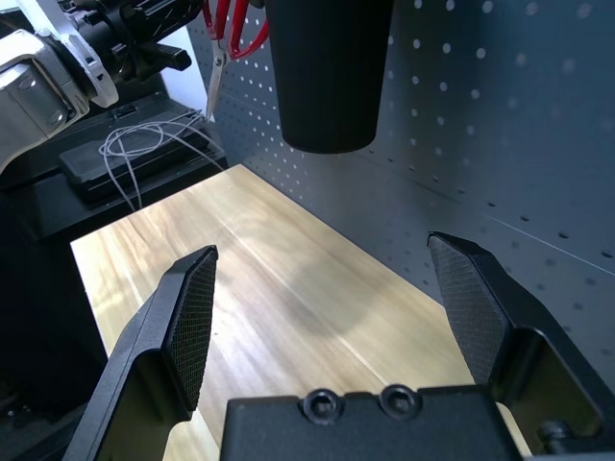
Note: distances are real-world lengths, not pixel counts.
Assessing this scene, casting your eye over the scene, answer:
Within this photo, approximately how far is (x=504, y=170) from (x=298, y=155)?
242 mm

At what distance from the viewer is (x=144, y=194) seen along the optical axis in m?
0.72

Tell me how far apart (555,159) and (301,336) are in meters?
0.24

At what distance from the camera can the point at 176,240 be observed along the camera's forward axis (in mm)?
471

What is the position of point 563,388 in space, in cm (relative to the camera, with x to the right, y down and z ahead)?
(4.9, 3.0, 7.1)

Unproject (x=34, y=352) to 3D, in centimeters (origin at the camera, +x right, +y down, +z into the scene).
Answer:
(-51.4, 23.6, 71.4)

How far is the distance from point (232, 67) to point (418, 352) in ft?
1.27

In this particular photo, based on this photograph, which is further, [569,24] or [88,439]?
[569,24]

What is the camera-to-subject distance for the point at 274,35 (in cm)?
19.6

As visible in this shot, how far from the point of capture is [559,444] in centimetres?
6.2

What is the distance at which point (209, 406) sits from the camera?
0.30 m

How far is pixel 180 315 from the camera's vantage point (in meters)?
0.09

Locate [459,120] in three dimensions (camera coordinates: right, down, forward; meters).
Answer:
(0.105, -0.073, 0.252)

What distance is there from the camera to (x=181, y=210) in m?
0.52

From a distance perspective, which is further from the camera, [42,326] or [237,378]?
[42,326]

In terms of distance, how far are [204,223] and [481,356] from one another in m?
0.44

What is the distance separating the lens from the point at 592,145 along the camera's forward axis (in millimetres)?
198

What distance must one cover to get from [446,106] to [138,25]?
0.22 m

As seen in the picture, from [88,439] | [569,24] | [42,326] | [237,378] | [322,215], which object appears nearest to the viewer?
[88,439]

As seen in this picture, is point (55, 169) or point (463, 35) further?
point (55, 169)

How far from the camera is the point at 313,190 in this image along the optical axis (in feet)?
1.48

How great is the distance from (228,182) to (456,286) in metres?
0.48

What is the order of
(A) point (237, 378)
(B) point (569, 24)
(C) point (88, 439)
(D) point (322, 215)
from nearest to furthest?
(C) point (88, 439), (B) point (569, 24), (A) point (237, 378), (D) point (322, 215)
